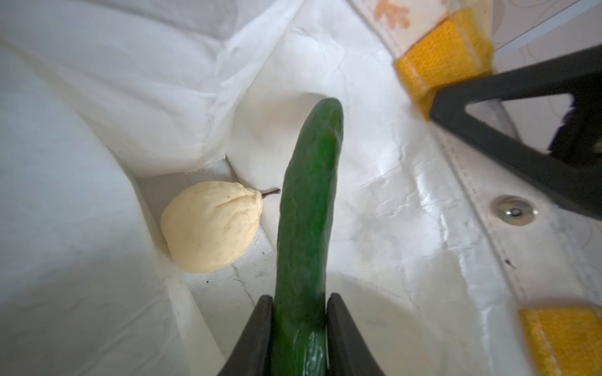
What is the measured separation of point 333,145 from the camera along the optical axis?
0.10 m

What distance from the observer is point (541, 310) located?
0.10 metres

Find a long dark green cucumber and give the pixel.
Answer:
[309, 195]

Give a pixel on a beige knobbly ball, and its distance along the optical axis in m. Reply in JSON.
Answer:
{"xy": [212, 228], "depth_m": 0.168}

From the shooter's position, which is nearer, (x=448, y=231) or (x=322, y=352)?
(x=322, y=352)

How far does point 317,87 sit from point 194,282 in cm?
19.6

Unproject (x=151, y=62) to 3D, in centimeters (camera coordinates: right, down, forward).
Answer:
(-5.1, -4.1, 7.3)

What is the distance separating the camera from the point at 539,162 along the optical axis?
0.09m

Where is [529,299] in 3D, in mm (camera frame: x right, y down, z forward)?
(119, 53, 108)

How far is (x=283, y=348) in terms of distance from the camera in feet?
0.25

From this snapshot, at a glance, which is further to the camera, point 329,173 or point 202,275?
point 202,275

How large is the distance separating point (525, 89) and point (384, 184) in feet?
0.24

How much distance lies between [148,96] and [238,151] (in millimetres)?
108

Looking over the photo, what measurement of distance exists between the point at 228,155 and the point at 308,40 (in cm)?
12.7

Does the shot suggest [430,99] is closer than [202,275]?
Yes

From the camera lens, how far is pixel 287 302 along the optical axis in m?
0.08

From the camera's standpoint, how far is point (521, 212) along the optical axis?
101 millimetres

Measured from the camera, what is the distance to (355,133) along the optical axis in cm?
13.1

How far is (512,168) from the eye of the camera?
93 mm
